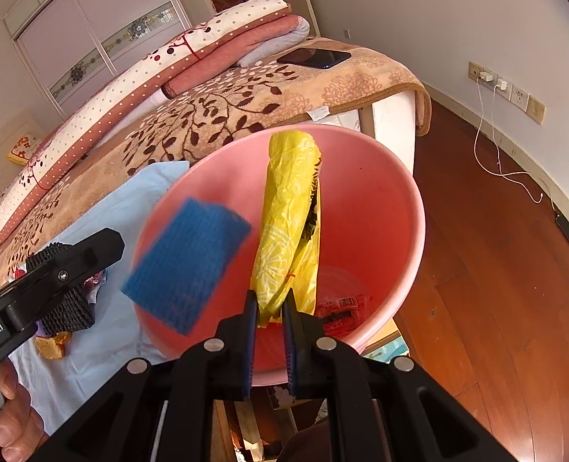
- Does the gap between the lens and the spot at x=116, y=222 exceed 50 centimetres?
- No
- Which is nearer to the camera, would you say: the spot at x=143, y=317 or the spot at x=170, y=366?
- The spot at x=170, y=366
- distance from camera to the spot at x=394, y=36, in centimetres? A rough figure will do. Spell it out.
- One hundred eight centimetres
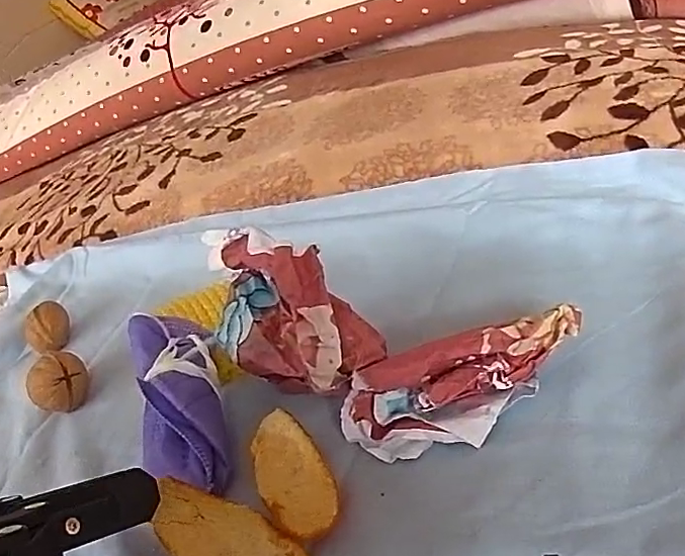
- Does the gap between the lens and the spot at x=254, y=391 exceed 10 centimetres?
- Yes
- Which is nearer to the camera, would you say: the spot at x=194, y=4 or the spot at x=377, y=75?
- The spot at x=377, y=75
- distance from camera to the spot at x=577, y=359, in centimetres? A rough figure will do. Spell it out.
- Twenty-two centimetres
